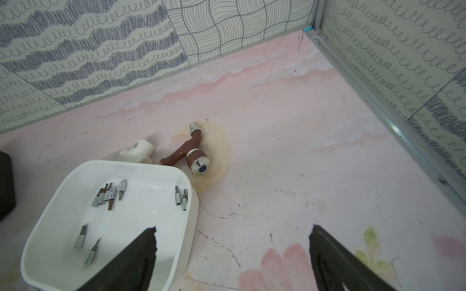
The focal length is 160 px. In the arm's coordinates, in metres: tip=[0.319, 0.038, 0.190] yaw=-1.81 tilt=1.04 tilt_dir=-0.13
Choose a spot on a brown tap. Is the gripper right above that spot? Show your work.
Brown tap: at (194, 154)
Going straight down, the gripper lands at: (253, 246)
Gap right in the image ≈ -0.094 m
Gap up in the image ≈ 0.132 m
Image right, in the arm's axes = (cos(yaw), sin(yaw)) = (cos(-1.81), sin(-1.81)) = (-0.237, -0.972)
Image up, in the arm's axes = (-sin(yaw), cos(yaw)) = (0.972, -0.237)
Move = gap right × image right + gap up × image up = -0.094 × (-0.237, -0.972) + 0.132 × (0.972, -0.237) = (0.151, 0.060) m
Target = tip + move = (0.319, 0.038) + (0.151, 0.060) = (0.470, 0.098) m
Length of the move = √(0.151² + 0.060²) = 0.162 m
Lined up (within 0.02 m)? 0.162 ≥ 0.02, so no
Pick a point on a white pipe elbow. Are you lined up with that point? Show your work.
White pipe elbow: at (137, 151)
Going straight down, the gripper lands at: (253, 246)
Gap right in the image ≈ -0.213 m
Gap up in the image ≈ 0.148 m
Image right, in the arm's axes = (cos(yaw), sin(yaw)) = (cos(-1.81), sin(-1.81)) = (-0.237, -0.972)
Image up, in the arm's axes = (-sin(yaw), cos(yaw)) = (0.972, -0.237)
Move = gap right × image right + gap up × image up = -0.213 × (-0.237, -0.972) + 0.148 × (0.972, -0.237) = (0.194, 0.172) m
Target = tip + move = (0.319, 0.038) + (0.194, 0.172) = (0.513, 0.210) m
Length of the move = √(0.194² + 0.172²) = 0.259 m
Lined up (within 0.02 m)? 0.259 ≥ 0.02, so no
